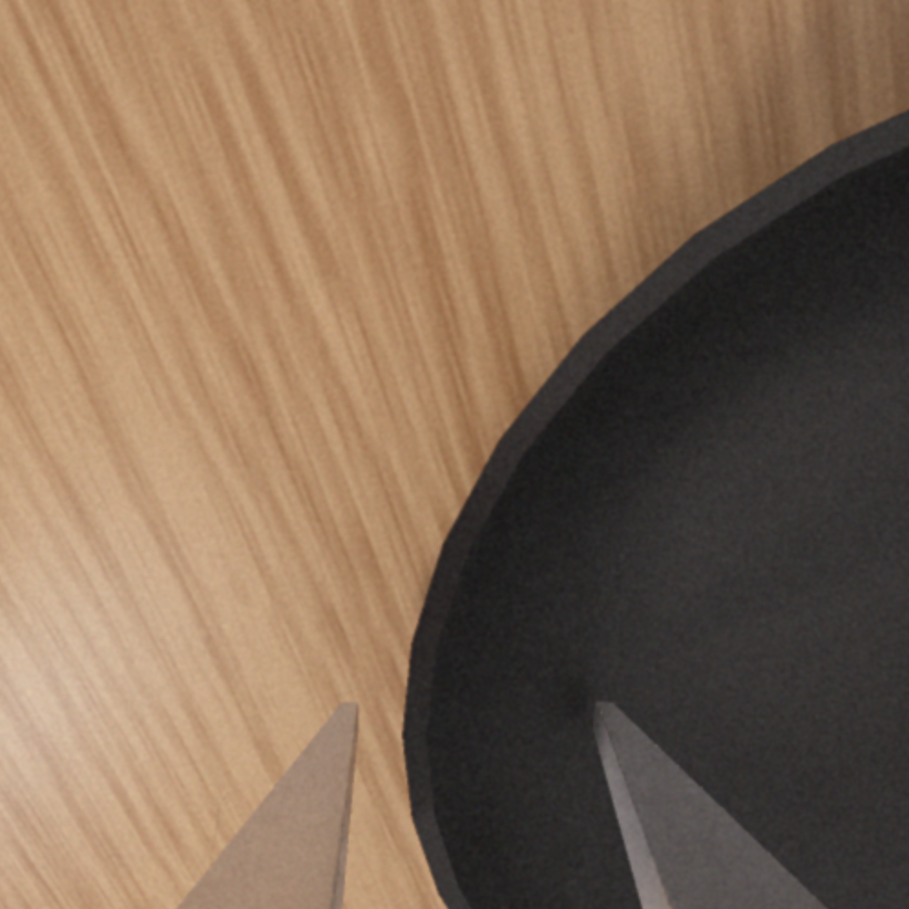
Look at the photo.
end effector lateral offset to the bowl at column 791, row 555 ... Right by 4.9cm.
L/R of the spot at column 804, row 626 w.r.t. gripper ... Right.
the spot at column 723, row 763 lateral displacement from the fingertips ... Right by 4.4cm.
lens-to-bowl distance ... 12.0cm.
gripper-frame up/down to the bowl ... Up by 2.5cm.
